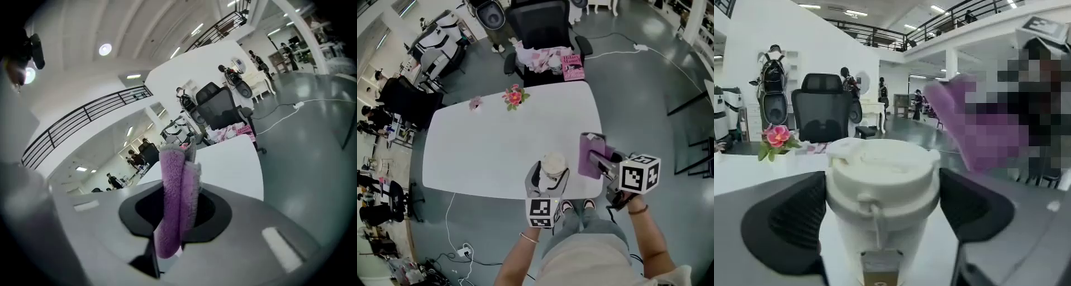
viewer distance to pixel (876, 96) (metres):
3.52
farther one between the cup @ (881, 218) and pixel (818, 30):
pixel (818, 30)
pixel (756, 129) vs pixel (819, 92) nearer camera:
pixel (819, 92)
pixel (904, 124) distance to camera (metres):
4.93
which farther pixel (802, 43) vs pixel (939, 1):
pixel (939, 1)
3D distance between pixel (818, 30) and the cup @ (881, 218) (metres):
3.74
